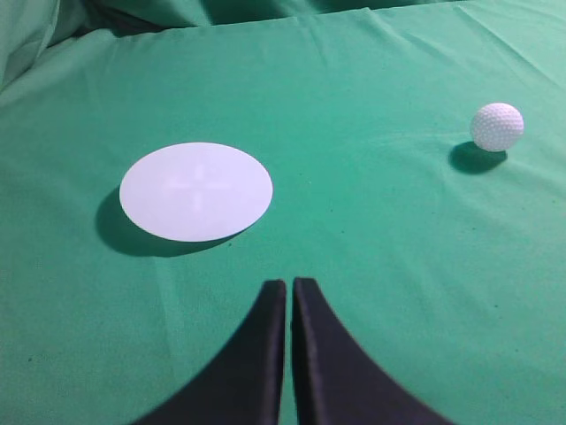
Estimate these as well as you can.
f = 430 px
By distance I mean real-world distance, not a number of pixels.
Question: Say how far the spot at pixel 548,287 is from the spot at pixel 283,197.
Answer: approx. 7.4 inches

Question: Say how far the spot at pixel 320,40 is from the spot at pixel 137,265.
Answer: approx. 16.5 inches

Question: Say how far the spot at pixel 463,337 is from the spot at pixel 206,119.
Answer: approx. 12.3 inches

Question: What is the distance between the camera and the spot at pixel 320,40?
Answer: approx. 23.3 inches

